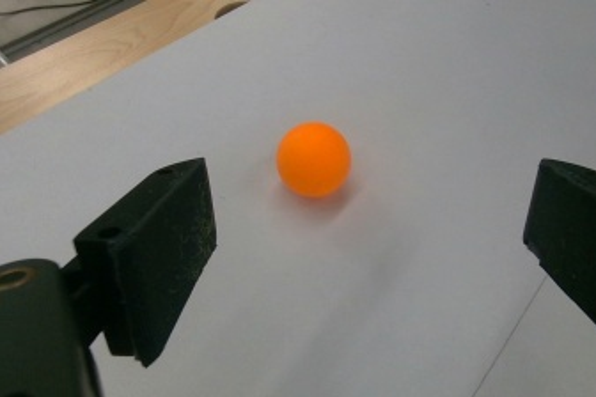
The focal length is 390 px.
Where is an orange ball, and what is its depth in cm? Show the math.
Pixel: (313, 147)
Opposite edges: (313, 123), (313, 197)
Span in the image = 197 - 123 = 74 px
Actual span ≈ 3.8 cm
Distance = focal length × actual span / span in the image = 390 × 3.8 / 74 = 20.0 cm
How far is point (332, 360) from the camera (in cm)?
17.1
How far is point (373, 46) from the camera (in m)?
0.29
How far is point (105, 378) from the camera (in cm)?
16.3
